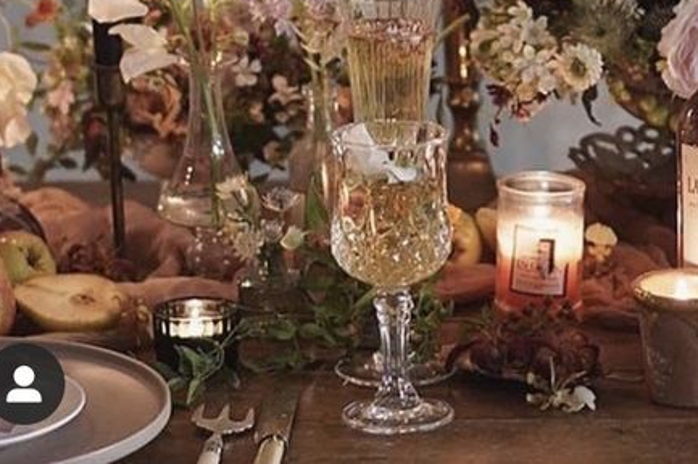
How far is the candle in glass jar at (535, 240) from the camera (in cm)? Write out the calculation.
Opposite edges: (523, 172), (523, 308)
Real span ≈ 11.2 cm
Apparent span = 308 - 172 = 136 px
Focal length ≈ 3450 px
Distance from the camera = focal length * real span / apparent span = 3450 * 11.2 / 136 = 284.1 cm
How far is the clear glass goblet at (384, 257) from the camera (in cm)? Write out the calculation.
Opposite edges: (392, 120), (390, 436)
Real span ≈ 24.4 cm
Apparent span = sqrt((392 - 390)^2 + (436 - 120)^2) = 316 px
Distance from the camera = focal length * real span / apparent span = 3450 * 24.4 / 316 = 266.4 cm
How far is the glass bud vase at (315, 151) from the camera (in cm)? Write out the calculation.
Opposite edges: (332, 80), (305, 225)
Real span ≈ 12.5 cm
Apparent span = sqrt((332 - 305)^2 + (225 - 80)^2) = 147 px
Distance from the camera = focal length * real span / apparent span = 3450 * 12.5 / 147 = 293.4 cm
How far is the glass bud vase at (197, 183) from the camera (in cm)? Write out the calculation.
Opposite edges: (217, 71), (192, 271)
Real span ≈ 17.4 cm
Apparent span = sqrt((217 - 192)^2 + (271 - 71)^2) = 202 px
Distance from the camera = focal length * real span / apparent span = 3450 * 17.4 / 202 = 297.2 cm
